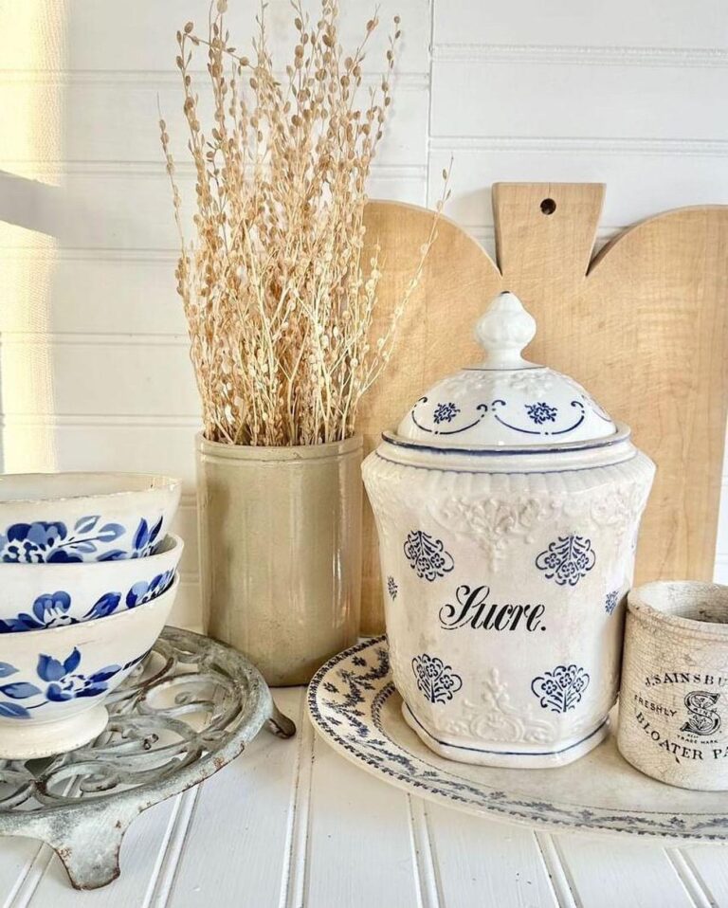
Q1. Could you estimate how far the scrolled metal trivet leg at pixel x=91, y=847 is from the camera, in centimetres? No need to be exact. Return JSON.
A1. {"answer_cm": 46}

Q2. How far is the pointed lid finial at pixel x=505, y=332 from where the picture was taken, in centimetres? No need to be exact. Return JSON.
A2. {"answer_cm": 55}

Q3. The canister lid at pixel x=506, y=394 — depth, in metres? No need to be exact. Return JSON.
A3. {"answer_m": 0.53}

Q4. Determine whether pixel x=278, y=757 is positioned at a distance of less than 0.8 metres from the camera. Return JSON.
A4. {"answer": true}

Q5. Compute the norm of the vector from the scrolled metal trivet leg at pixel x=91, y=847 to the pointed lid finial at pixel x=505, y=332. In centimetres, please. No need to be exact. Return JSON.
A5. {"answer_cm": 30}

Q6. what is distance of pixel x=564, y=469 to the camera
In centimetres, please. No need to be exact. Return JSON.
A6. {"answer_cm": 51}

